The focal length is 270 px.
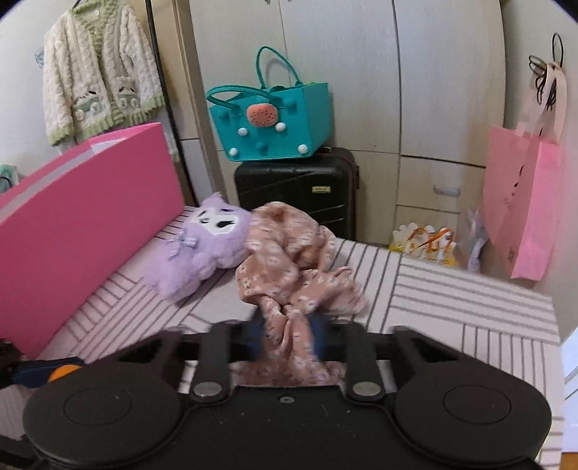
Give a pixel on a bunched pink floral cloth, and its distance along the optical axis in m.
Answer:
(285, 253), 0.142 m

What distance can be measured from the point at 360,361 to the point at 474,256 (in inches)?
33.04

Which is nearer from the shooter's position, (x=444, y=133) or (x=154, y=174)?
(x=154, y=174)

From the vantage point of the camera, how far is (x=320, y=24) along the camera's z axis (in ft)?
1.943

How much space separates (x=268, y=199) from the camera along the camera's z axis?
79.0 centimetres

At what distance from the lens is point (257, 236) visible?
0.452 feet

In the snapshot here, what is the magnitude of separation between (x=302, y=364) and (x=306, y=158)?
699 mm

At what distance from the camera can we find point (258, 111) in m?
0.635

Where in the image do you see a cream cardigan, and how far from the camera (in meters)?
(98, 72), 0.692 meters

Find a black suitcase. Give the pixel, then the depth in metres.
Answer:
(300, 188), 0.737 metres

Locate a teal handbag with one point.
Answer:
(275,123)

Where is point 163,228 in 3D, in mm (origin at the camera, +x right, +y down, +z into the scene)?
(-138, -25, 279)

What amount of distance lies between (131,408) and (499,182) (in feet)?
2.330

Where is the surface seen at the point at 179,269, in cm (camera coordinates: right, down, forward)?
(-7.5, 1.3, 18.1)

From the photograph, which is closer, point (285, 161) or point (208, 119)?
point (285, 161)

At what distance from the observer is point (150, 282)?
0.189 m

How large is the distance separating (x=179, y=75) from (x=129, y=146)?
106.0 cm

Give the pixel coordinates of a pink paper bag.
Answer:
(524,206)

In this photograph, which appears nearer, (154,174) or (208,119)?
(154,174)

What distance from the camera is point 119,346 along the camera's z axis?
160 mm

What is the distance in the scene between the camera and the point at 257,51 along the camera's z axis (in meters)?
0.712

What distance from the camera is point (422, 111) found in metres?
0.658
